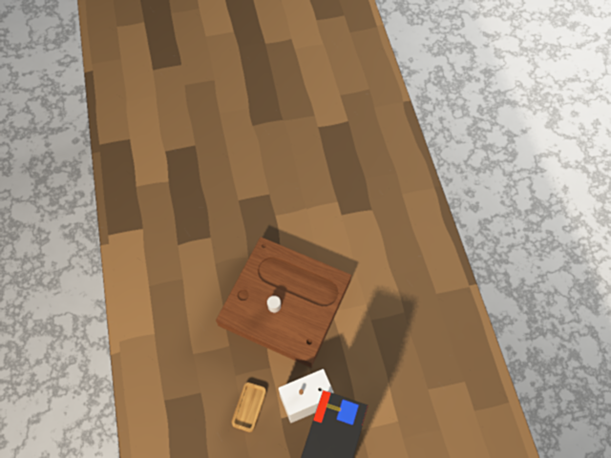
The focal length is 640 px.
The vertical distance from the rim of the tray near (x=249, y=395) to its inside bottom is 0.3 inches.
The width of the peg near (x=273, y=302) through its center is 0.8 inches.
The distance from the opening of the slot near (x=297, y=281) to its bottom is 0.2 inches.
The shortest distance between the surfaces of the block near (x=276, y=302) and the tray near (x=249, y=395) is 2.4 inches.
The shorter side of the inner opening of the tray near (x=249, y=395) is 1.1 inches.
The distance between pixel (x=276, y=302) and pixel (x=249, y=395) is 5.8 inches.
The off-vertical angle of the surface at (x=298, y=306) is 90°.
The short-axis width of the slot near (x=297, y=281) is 1.9 inches.
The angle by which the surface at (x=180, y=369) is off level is 0°.
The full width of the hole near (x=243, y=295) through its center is 0.7 inches.
